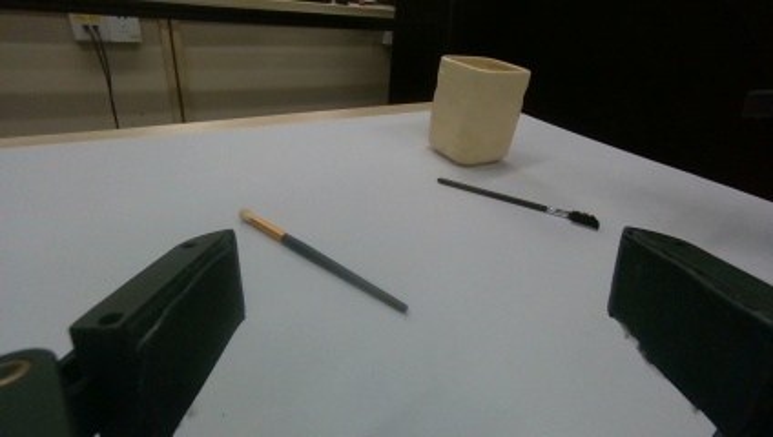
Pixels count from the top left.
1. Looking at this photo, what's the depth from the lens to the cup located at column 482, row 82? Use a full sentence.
The cup located at column 482, row 82 sits 410 millimetres from the camera.
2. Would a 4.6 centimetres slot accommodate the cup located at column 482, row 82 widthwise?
no
